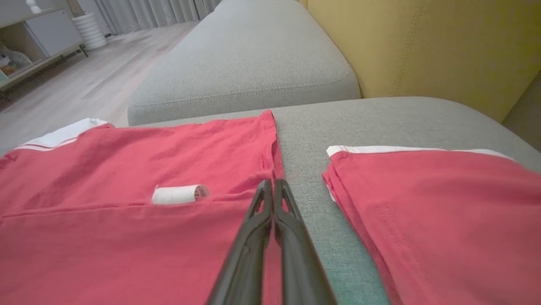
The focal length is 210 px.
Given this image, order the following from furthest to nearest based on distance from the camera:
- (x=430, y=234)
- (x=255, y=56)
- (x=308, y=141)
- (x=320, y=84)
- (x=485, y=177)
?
(x=255, y=56) > (x=320, y=84) > (x=308, y=141) > (x=485, y=177) > (x=430, y=234)

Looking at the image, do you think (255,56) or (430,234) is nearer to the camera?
(430,234)

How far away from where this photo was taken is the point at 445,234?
0.103m

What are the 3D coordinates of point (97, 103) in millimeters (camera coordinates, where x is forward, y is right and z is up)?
(1304, -1115, 418)

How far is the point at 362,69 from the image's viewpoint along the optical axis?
46.6 centimetres

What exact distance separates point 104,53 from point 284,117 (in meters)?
3.022

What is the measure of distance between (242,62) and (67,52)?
9.835 ft

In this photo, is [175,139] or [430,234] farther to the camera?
[175,139]

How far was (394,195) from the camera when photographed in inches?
5.08

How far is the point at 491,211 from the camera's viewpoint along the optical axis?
108 mm

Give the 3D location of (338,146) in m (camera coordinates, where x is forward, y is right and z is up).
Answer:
(0.183, 0.059, 0.020)

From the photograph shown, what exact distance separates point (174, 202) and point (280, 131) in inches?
6.14

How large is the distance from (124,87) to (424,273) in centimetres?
184.1

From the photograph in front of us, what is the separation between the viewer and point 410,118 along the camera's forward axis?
0.260m

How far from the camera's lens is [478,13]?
0.288m

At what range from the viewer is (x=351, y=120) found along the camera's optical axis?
0.263 metres

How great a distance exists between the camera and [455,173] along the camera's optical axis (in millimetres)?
135
